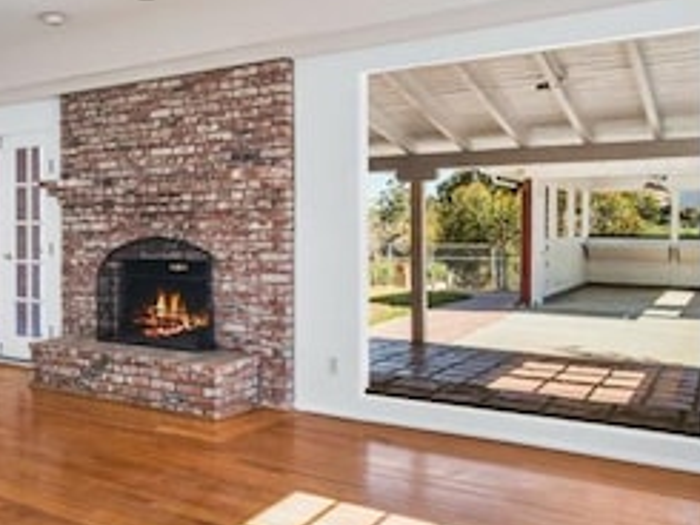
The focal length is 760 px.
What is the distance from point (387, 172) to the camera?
8.09m

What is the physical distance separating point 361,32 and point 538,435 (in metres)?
2.60

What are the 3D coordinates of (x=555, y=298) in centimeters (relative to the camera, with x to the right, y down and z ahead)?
(339, 60, 1425)

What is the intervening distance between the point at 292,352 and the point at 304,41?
2102 millimetres

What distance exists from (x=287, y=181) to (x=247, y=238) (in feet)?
1.68

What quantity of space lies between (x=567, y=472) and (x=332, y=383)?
5.28 feet

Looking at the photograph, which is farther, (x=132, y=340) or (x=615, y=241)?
(x=615, y=241)

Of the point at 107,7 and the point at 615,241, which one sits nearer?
the point at 107,7

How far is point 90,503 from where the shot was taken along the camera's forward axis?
329cm

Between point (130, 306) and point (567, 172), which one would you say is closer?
point (130, 306)

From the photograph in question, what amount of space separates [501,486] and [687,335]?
6307 mm

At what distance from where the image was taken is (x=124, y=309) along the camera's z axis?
605 centimetres

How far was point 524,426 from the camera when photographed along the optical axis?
15.4 ft

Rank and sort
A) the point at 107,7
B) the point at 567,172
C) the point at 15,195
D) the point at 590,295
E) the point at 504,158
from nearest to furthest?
1. the point at 107,7
2. the point at 15,195
3. the point at 504,158
4. the point at 567,172
5. the point at 590,295

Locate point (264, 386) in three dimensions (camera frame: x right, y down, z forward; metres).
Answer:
(-0.64, 0.87, 5.35)

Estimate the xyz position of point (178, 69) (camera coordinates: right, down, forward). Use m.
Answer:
(-1.31, -1.45, 5.54)

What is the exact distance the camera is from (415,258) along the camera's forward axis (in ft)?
26.9

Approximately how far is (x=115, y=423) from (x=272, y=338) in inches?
49.0

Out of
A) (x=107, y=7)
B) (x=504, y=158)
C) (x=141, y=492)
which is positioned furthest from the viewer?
(x=504, y=158)

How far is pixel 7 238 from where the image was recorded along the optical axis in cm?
668

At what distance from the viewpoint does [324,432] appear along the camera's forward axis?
4758mm

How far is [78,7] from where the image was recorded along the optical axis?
5.14 metres

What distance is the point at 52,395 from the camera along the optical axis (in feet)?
18.0
